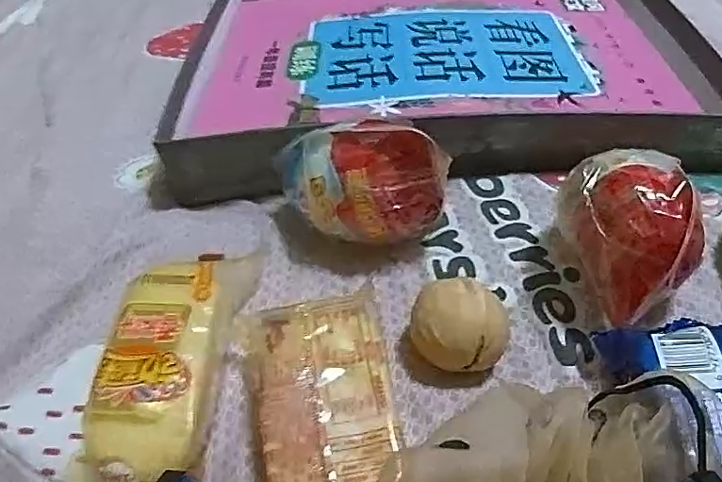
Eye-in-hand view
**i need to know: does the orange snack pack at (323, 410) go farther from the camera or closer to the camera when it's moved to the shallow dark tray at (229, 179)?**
farther

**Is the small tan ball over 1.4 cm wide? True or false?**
true

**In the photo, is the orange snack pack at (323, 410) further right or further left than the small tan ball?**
left

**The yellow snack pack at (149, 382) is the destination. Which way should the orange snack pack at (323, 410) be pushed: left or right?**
left

